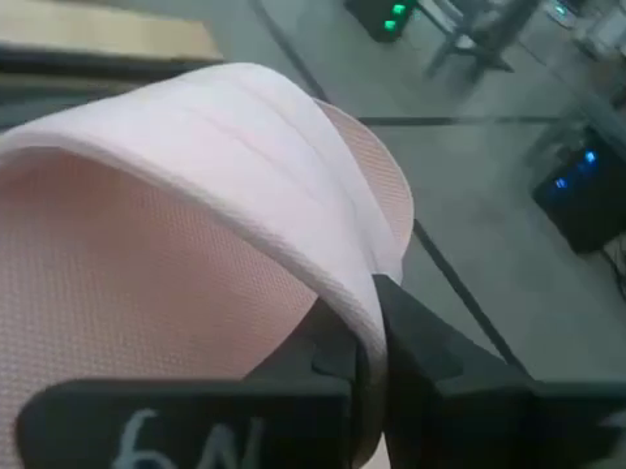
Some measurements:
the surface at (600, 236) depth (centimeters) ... 221
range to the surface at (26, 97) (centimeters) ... 36
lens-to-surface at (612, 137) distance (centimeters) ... 213
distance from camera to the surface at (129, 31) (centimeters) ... 48
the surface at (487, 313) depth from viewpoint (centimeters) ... 173
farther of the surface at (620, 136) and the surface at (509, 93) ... surface at (509, 93)
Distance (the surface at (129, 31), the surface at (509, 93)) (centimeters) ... 355
